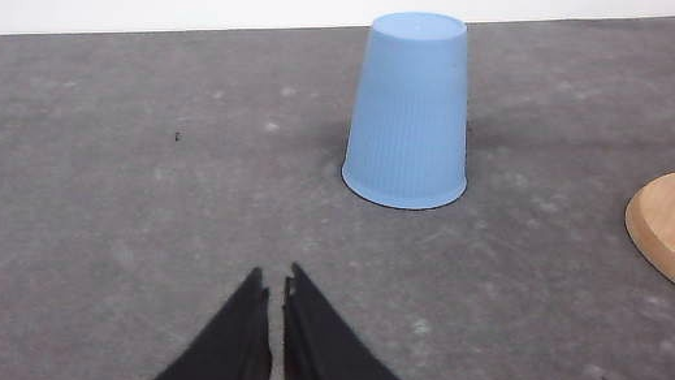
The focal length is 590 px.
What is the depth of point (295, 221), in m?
0.371
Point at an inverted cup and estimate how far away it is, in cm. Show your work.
Location: (407, 111)
Endpoints: (404, 208), (406, 12)
Apparent size = √((406 − 404)² + (208 − 12)²) = 196 px
True size ≈ 12.6 cm
Depth = focal length × true size / apparent size = 590 × 12.6 / 196 = 37.9 cm
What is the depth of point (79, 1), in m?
0.705
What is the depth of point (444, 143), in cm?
37.0
